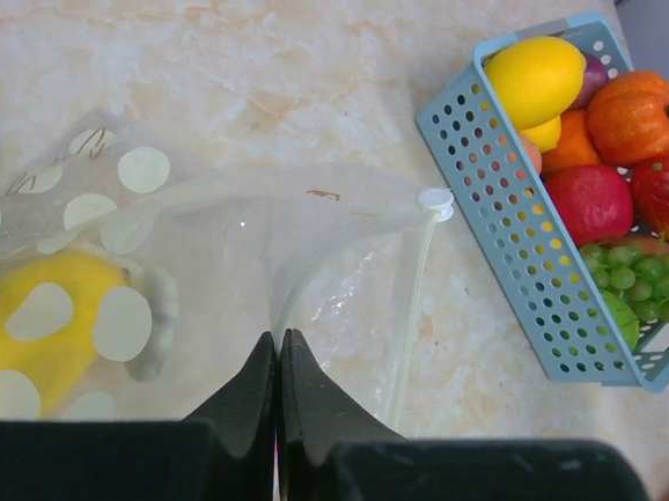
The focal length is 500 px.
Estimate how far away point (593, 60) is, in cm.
45.0
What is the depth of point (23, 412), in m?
0.221
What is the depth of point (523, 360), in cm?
43.3
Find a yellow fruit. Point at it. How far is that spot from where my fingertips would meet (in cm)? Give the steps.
Where the fingertips would meet: pixel (282, 343), depth: about 14.9 cm
Yellow fruit: pixel (535, 70), depth: about 36.4 cm
Ahead = object depth - fingertip depth = 36.4 - 14.9 = 21.5 cm
Right of the fingertips: about 18.5 cm
Down from the fingertips: about -17.2 cm
Total distance = sqrt(ahead^2 + right^2 + down^2) = sqrt(21.5^2 + 18.5^2 + (-17.2)^2) = 33.2 cm
